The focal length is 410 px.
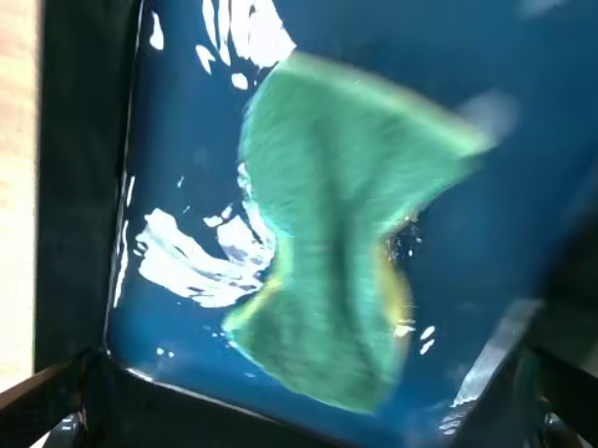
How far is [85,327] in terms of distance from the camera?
0.588 ft

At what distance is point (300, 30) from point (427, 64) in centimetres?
4.5

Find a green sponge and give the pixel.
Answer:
(339, 237)

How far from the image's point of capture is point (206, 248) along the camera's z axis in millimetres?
178

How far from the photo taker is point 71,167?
0.137 metres

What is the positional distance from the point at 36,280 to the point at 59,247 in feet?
0.044

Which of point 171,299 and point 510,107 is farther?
point 171,299

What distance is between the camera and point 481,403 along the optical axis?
178 millimetres

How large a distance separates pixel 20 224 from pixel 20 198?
1.4cm

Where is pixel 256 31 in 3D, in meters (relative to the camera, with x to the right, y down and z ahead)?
(-0.015, -0.067, 0.142)

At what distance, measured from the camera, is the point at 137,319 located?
199 mm

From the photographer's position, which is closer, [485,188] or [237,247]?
[485,188]

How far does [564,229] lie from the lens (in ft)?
0.480

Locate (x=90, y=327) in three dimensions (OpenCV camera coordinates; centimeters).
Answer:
(-9.3, 4.6, 18.3)

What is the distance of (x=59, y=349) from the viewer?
16.3 centimetres

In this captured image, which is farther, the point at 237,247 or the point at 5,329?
the point at 5,329

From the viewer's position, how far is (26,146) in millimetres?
178

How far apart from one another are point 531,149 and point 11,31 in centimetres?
20.2
